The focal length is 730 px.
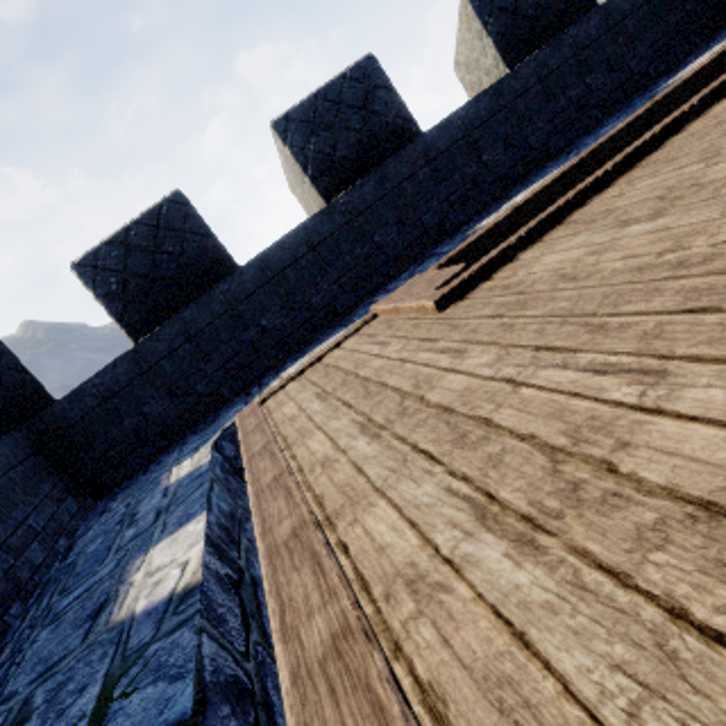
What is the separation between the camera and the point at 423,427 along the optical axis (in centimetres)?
259

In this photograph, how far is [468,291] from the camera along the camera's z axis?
4395 millimetres

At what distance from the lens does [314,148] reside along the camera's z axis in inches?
319

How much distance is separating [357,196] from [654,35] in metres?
3.90

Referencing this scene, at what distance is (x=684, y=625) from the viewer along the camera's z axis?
0.97 meters

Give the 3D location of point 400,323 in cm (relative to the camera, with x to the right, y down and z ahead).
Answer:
(27, -25, 507)

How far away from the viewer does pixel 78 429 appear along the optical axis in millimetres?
7512

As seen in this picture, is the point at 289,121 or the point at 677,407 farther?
the point at 289,121

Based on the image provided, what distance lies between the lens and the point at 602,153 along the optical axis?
649cm

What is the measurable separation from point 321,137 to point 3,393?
13.8 feet

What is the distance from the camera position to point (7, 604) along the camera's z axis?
462 centimetres

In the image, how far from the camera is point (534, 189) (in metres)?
6.58

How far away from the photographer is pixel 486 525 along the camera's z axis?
1.61 meters

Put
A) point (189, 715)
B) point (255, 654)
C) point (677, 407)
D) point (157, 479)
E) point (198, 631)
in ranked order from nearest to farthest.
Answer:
point (677, 407)
point (189, 715)
point (198, 631)
point (255, 654)
point (157, 479)

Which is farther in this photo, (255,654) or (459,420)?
(255,654)

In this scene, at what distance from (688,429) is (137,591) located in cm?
258

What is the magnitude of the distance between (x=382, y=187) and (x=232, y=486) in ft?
13.2

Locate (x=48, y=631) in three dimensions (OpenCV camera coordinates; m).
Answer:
(-1.56, 1.36, 3.64)

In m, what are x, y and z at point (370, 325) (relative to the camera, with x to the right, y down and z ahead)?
(0.08, -0.27, 5.97)

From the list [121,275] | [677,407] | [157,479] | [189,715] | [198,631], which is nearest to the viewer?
[677,407]

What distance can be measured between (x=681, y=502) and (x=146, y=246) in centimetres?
729

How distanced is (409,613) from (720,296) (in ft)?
3.89

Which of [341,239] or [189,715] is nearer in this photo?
[189,715]
